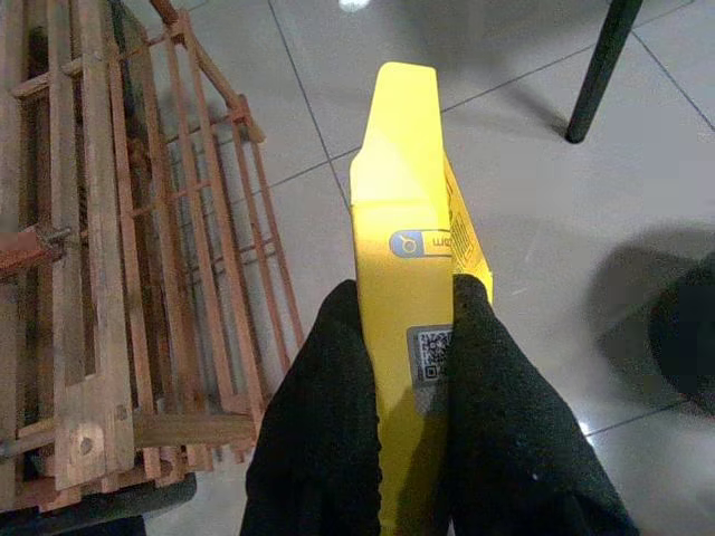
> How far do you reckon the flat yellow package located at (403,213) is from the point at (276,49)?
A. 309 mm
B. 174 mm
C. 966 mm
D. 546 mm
C.
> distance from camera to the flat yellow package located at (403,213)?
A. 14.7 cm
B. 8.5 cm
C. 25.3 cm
B.
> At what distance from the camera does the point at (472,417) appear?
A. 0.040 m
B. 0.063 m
B.
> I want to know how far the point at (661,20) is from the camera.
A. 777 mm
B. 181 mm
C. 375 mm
A.
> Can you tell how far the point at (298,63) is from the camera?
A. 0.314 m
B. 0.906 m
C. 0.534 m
B.
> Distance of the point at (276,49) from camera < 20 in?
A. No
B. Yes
A.
